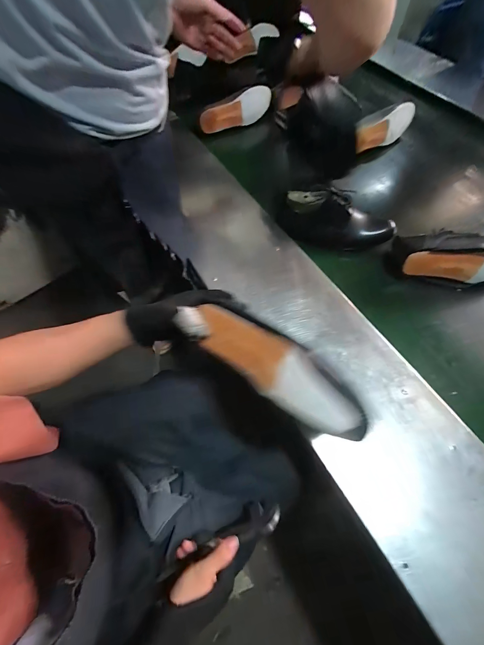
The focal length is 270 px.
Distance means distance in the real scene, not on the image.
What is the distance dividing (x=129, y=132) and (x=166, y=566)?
25.67 inches

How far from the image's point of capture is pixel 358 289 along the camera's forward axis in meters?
0.64

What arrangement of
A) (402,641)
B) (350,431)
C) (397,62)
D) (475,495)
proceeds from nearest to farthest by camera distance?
1. (350,431)
2. (475,495)
3. (402,641)
4. (397,62)

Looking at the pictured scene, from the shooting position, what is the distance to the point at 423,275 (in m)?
0.56

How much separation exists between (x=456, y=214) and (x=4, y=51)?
154.4 cm

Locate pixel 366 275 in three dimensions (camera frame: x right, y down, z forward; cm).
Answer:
(28.9, -10.8, 62.1)

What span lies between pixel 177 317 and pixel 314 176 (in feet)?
2.39

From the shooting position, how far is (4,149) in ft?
1.43

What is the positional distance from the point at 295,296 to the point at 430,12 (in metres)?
1.65

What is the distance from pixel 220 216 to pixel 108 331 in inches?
21.09

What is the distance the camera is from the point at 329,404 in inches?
11.78

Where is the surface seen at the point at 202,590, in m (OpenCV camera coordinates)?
(-0.048, 0.330, 0.329)

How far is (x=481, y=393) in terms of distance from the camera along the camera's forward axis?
1.563ft

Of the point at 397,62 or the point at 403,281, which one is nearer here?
the point at 403,281

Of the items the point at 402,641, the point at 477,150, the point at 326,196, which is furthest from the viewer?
the point at 477,150

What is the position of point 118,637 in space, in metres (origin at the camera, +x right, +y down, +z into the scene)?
(-0.165, 0.421, 0.358)

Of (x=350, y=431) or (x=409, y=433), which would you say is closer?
(x=350, y=431)

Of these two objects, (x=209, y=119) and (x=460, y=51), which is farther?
(x=460, y=51)

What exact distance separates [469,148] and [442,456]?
1.25 meters

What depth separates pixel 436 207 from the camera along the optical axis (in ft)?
4.02

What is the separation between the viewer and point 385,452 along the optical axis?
413 millimetres

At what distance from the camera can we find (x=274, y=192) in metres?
0.86

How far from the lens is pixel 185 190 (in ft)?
2.54
